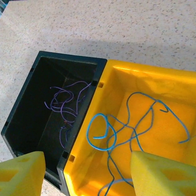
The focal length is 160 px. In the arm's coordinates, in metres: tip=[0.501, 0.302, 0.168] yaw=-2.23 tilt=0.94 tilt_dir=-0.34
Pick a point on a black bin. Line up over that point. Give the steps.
Black bin: pixel (20, 118)
Spot straight below the gripper: (130, 164)
Offset right in the picture ≈ -0.147 m
Offset up in the picture ≈ 0.067 m
Picture right, in the arm's axes = (cos(yaw), sin(yaw)) = (cos(-2.23), sin(-2.23)) = (-0.612, -0.790)
Picture up, in the arm's axes = (-sin(yaw), cos(yaw)) = (0.790, -0.612)
Move = offset right × picture right + offset up × picture up = -0.147 × (-0.612, -0.790) + 0.067 × (0.790, -0.612) = (0.143, 0.075) m
New position = tip + move = (0.501, 0.302) + (0.143, 0.075) = (0.644, 0.377) m
Distance to move = √(0.143² + 0.075²) = 0.161 m
Lined up already (within 0.02 m)? 0.161 ≥ 0.02, so no
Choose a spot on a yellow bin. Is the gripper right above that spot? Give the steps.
Yellow bin: pixel (117, 75)
Spot straight below the gripper: (130, 164)
Offset right in the picture ≈ 0.007 m (measured parallel to the ground, though from here the point appears left of the landing spot)
Offset up in the picture ≈ 0.103 m
Picture right, in the arm's axes = (cos(yaw), sin(yaw)) = (cos(-2.23), sin(-2.23)) = (-0.612, -0.790)
Picture up, in the arm's axes = (-sin(yaw), cos(yaw)) = (0.790, -0.612)
Move = offset right × picture right + offset up × picture up = 0.007 × (-0.612, -0.790) + 0.103 × (0.790, -0.612) = (0.077, -0.069) m
New position = tip + move = (0.501, 0.302) + (0.077, -0.069) = (0.578, 0.233) m
Distance to move = √(0.077² + (-0.069)²) = 0.103 m
Lined up (within 0.02 m)? 0.103 ≥ 0.02, so no
